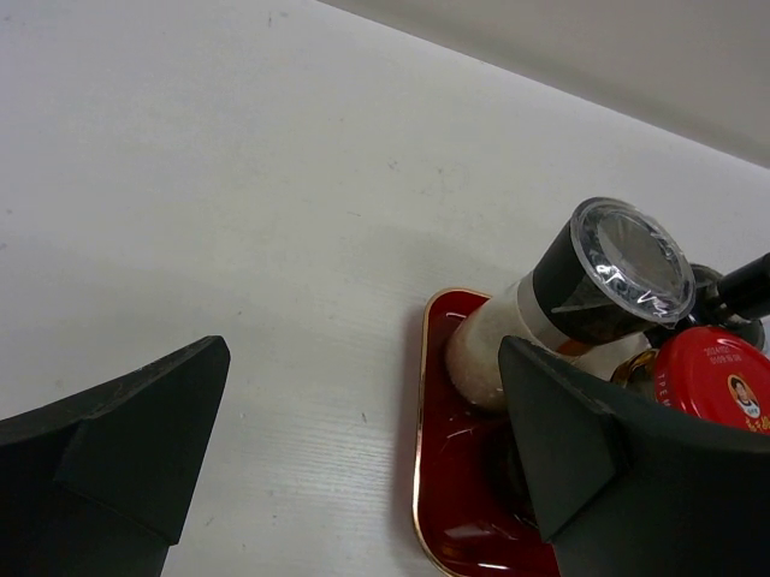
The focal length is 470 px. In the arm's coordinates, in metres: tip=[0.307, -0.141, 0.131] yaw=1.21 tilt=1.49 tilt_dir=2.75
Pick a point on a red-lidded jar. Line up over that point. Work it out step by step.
Red-lidded jar: pixel (712, 375)
Spot straight below the gripper: (290, 450)
Error right in the picture: about 0.126 m
Error up in the picture: about 0.000 m
Picture right, in the arm's axes = (cos(yaw), sin(yaw)) = (cos(1.21), sin(1.21)) = (0.353, 0.936)
Picture up, in the arm's axes = (-sin(yaw), cos(yaw)) = (-0.936, 0.353)
Move = error right * picture right + error up * picture up = 0.126 * (0.353, 0.936) + 0.000 * (-0.936, 0.353) = (0.044, 0.118) m
Goal = tip + move = (0.307, -0.141) + (0.044, 0.118) = (0.351, -0.023) m
Length of the move = sqrt(0.044^2 + 0.118^2) = 0.126 m
Lined up before the move (within 0.02 m)? 0.126 >= 0.02, so no
